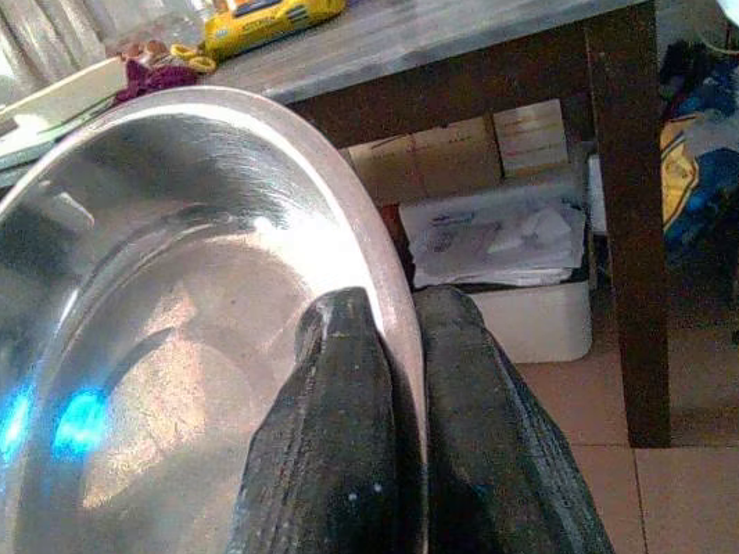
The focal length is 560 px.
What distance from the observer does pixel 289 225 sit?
0.129 metres

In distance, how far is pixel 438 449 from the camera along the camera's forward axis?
0.063 meters

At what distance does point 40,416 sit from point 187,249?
6.7 cm

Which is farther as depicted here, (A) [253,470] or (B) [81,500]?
(B) [81,500]

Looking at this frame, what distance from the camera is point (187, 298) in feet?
0.498

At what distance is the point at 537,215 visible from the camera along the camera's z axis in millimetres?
1028

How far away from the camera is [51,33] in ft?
4.617

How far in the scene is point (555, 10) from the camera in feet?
1.699

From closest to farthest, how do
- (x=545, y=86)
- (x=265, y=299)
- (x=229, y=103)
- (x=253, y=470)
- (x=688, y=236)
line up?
(x=253, y=470), (x=229, y=103), (x=265, y=299), (x=545, y=86), (x=688, y=236)

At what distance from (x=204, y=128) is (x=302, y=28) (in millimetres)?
918

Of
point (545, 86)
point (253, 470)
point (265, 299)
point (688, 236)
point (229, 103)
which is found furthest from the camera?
point (688, 236)

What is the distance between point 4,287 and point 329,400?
0.133 metres

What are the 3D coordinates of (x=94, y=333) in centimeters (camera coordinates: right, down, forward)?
(-8.0, 1.6, 16.2)

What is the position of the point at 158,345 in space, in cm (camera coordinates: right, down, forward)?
(-5.8, 1.9, 15.4)

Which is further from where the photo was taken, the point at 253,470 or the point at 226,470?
the point at 226,470

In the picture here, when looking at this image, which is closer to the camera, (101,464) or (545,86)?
(101,464)

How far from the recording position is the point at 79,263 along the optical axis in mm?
158

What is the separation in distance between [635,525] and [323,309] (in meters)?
0.909

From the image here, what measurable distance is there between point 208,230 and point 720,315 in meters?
1.128

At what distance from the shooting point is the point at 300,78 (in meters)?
0.643

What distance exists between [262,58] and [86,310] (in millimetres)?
781

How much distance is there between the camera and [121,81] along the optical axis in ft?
3.260

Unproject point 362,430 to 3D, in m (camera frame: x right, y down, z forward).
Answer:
(-0.001, 0.017, 0.062)
